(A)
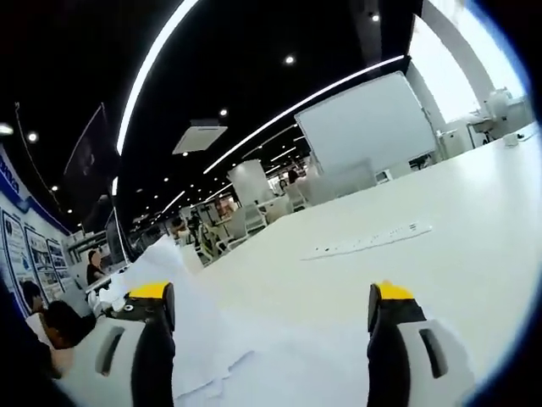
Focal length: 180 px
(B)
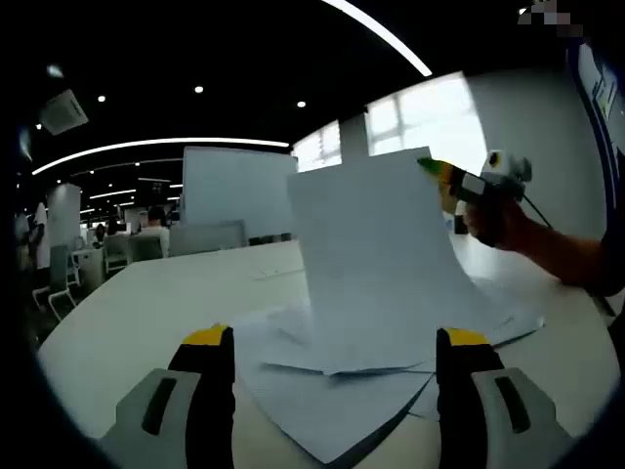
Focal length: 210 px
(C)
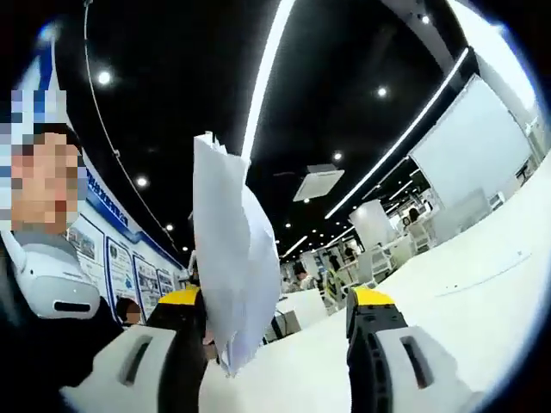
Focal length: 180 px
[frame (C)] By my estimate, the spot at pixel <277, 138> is 274.0 centimetres from the camera.
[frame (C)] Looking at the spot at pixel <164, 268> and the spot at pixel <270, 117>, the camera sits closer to the spot at pixel <270, 117>.
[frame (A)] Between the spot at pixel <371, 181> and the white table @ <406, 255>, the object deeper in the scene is the spot at pixel <371, 181>.
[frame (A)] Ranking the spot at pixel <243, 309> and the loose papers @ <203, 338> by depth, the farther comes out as the spot at pixel <243, 309>.
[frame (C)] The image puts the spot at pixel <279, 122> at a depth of 247.4 centimetres.
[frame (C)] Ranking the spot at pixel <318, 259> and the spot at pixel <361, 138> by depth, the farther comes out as the spot at pixel <318, 259>.
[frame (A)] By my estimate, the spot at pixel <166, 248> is 29.4 centimetres from the camera.
